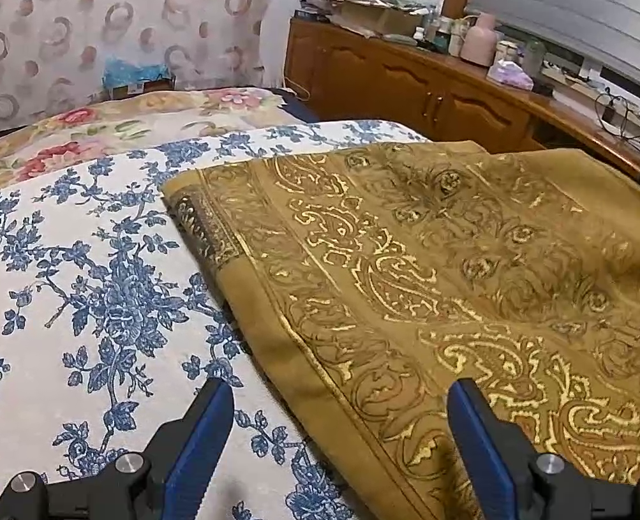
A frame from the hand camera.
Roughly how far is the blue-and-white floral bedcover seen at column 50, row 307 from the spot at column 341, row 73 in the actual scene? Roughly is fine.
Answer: That's roughly 180 centimetres.
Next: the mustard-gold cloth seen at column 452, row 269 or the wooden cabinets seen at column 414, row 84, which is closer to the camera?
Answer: The mustard-gold cloth is closer to the camera.
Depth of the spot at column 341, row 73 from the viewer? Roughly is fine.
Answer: Around 172 centimetres.
